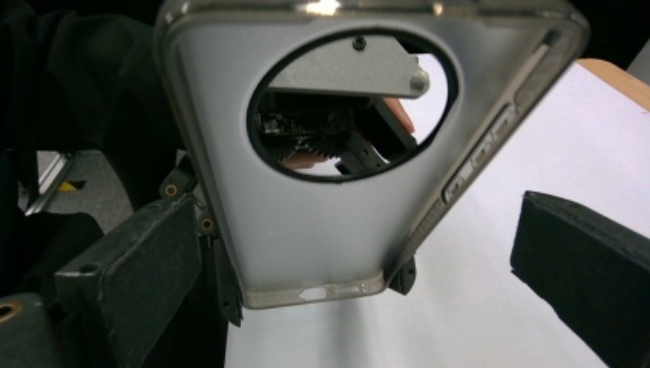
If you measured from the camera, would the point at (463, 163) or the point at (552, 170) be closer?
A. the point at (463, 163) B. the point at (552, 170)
A
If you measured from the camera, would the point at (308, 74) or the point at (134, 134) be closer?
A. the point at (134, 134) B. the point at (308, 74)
B
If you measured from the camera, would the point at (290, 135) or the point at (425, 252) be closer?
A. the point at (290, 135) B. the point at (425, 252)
A
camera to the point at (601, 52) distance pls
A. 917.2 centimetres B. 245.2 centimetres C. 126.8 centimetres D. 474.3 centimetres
C
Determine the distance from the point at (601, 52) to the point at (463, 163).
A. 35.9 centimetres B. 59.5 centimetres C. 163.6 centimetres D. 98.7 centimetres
C
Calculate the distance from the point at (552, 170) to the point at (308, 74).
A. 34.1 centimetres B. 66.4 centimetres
A
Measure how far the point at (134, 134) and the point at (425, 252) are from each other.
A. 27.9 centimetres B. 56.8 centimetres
A
